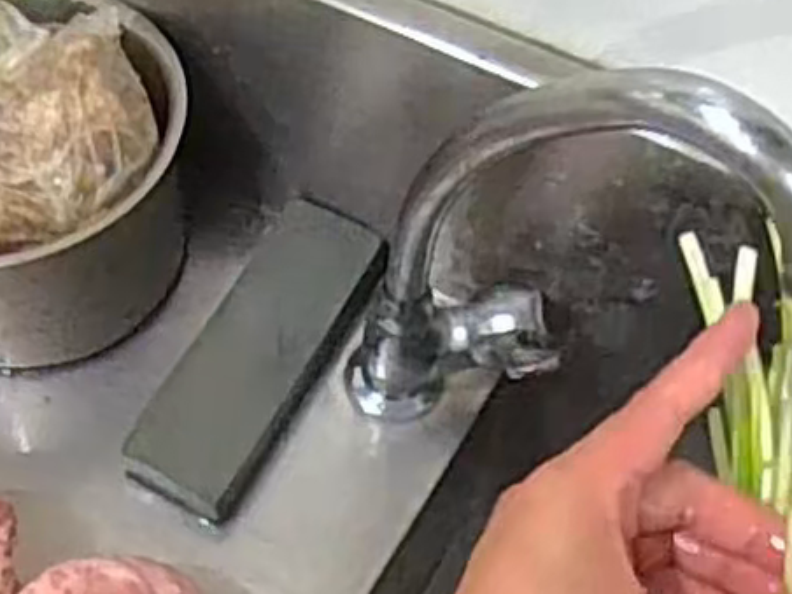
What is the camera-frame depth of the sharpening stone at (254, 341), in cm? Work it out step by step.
Opposite edges: (347, 215), (162, 497)
Actual span across the line of sight ≈ 15.0 cm
Span in the image = √((347 - 162)² + (497 - 215)²) = 337 px
Focal length ≈ 1140 px
Distance from the camera = focal length · actual span / span in the image = 1140 · 15.0 / 337 = 50.7 cm
